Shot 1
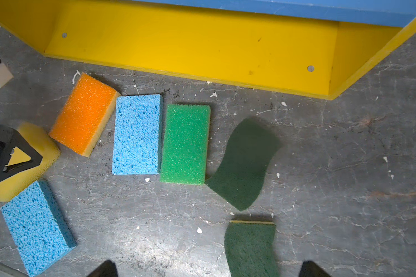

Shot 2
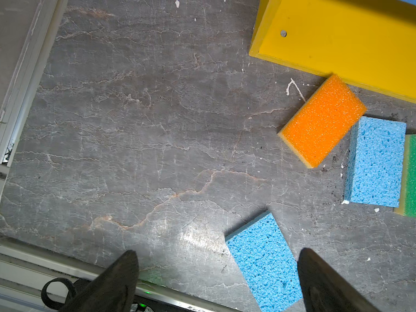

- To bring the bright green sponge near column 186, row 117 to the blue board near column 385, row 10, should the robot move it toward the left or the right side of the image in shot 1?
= right
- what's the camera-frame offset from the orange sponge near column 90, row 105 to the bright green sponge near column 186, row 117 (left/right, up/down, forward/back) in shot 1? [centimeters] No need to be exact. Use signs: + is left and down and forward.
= [-16, 2, -2]
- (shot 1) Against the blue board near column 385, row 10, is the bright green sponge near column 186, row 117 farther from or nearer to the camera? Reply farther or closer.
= farther
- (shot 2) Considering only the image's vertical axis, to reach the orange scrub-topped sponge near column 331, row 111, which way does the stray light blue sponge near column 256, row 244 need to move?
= up
